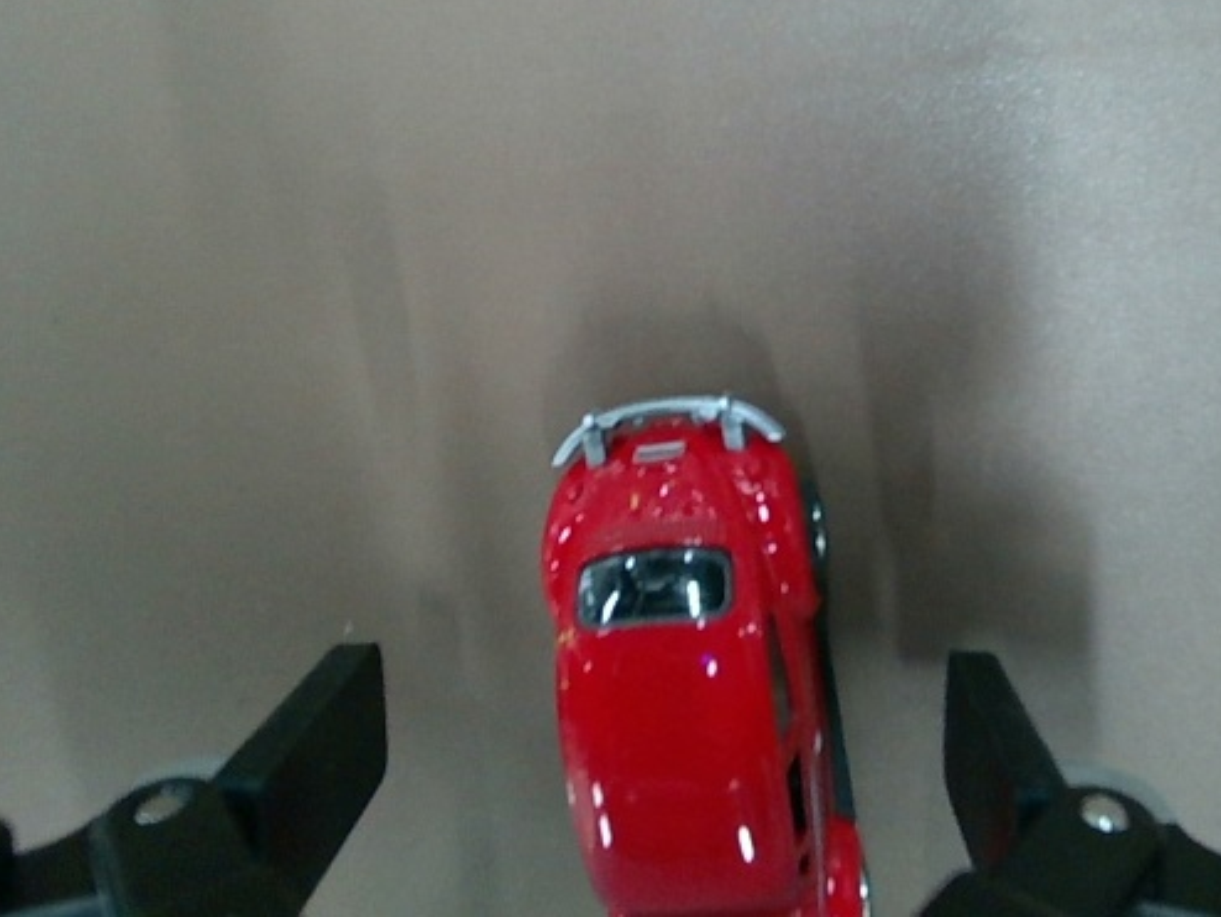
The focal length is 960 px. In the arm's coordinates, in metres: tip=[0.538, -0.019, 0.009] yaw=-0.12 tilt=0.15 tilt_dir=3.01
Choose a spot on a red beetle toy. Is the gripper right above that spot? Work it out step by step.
Red beetle toy: pixel (685, 683)
Where the gripper would land: (674, 675)
Offset right in the picture: about 0.007 m
Offset up in the picture: about 0.012 m
Picture right, in the arm's axes = (cos(yaw), sin(yaw)) = (cos(-0.12), sin(-0.12)) = (0.993, -0.120)
Picture up, in the arm's axes = (-sin(yaw), cos(yaw)) = (0.120, 0.993)
Move = offset right * picture right + offset up * picture up = 0.007 * (0.993, -0.120) + 0.012 * (0.120, 0.993) = (0.008, 0.011) m
Target = tip + move = (0.538, -0.019) + (0.008, 0.011) = (0.546, -0.008) m
Distance to move = sqrt(0.008^2 + 0.011^2) = 0.014 m
Lined up (within 0.02 m)? 0.014 < 0.02, so yes
